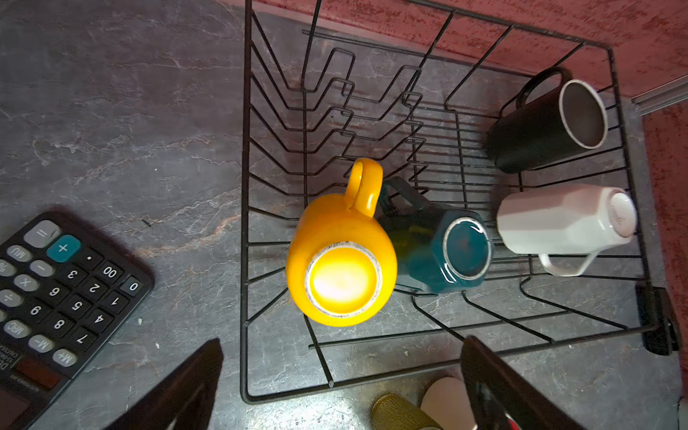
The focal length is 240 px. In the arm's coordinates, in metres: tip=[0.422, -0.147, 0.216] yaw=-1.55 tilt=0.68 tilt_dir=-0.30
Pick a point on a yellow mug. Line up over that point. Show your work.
Yellow mug: at (342, 257)
Spot straight below the gripper: (313, 314)
Gap right in the picture: about 0.015 m
Gap up in the picture: about 0.035 m
Picture right, in the arm's axes = (cos(yaw), sin(yaw)) = (cos(-1.55), sin(-1.55)) = (0.021, -1.000)
Picture up, in the arm's axes = (-sin(yaw), cos(yaw)) = (1.000, 0.021)
Move = gap right * picture right + gap up * picture up = 0.015 * (0.021, -1.000) + 0.035 * (1.000, 0.021) = (0.035, -0.014) m
Goal = tip + move = (0.422, -0.147) + (0.035, -0.014) = (0.457, -0.161) m
Distance to move = sqrt(0.035^2 + (-0.014)^2) = 0.038 m
Lined up before moving (within 0.02 m)? 0.038 >= 0.02, so no
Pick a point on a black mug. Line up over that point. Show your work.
Black mug: at (555, 127)
Spot straight below the gripper: (313, 314)
Gap right in the picture: about 0.277 m
Gap up in the picture: about 0.171 m
Picture right, in the arm's axes = (cos(yaw), sin(yaw)) = (cos(-1.55), sin(-1.55)) = (0.021, -1.000)
Picture up, in the arm's axes = (-sin(yaw), cos(yaw)) = (1.000, 0.021)
Move = gap right * picture right + gap up * picture up = 0.277 * (0.021, -1.000) + 0.171 * (1.000, 0.021) = (0.177, -0.273) m
Goal = tip + move = (0.422, -0.147) + (0.177, -0.273) = (0.599, -0.420) m
Distance to move = sqrt(0.177^2 + (-0.273)^2) = 0.325 m
Lined up before moving (within 0.02 m)? 0.325 >= 0.02, so no
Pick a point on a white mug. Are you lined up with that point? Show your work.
White mug: at (567, 218)
Spot straight below the gripper: (313, 314)
Gap right in the picture: about 0.286 m
Gap up in the picture: about 0.074 m
Picture right, in the arm's axes = (cos(yaw), sin(yaw)) = (cos(-1.55), sin(-1.55)) = (0.021, -1.000)
Picture up, in the arm's axes = (-sin(yaw), cos(yaw)) = (1.000, 0.021)
Move = gap right * picture right + gap up * picture up = 0.286 * (0.021, -1.000) + 0.074 * (1.000, 0.021) = (0.080, -0.284) m
Goal = tip + move = (0.422, -0.147) + (0.080, -0.284) = (0.502, -0.431) m
Distance to move = sqrt(0.080^2 + (-0.284)^2) = 0.295 m
Lined up (within 0.02 m)? 0.295 >= 0.02, so no
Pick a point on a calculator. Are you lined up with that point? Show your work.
Calculator: at (72, 287)
Spot straight below the gripper: (313, 314)
Gap right in the picture: about -0.207 m
Gap up in the picture: about 0.009 m
Picture right, in the arm's axes = (cos(yaw), sin(yaw)) = (cos(-1.55), sin(-1.55)) = (0.021, -1.000)
Picture up, in the arm's axes = (-sin(yaw), cos(yaw)) = (1.000, 0.021)
Move = gap right * picture right + gap up * picture up = -0.207 * (0.021, -1.000) + 0.009 * (1.000, 0.021) = (0.005, 0.207) m
Goal = tip + move = (0.422, -0.147) + (0.005, 0.207) = (0.427, 0.060) m
Distance to move = sqrt(0.005^2 + 0.207^2) = 0.207 m
Lined up (within 0.02 m)? 0.207 >= 0.02, so no
